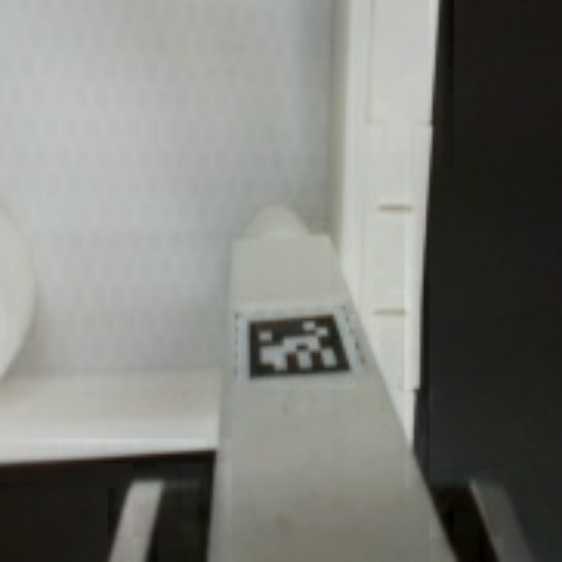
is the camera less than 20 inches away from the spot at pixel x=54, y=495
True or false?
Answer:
true
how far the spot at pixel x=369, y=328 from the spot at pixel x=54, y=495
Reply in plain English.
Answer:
Estimated: 4.9 inches.
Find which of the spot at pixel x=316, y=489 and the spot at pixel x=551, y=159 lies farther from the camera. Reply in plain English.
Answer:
The spot at pixel x=551, y=159, it's more distant.
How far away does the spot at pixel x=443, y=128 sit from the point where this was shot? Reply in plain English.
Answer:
Roughly 7.2 inches.
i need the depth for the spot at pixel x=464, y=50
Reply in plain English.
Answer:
Roughly 7.1 inches.
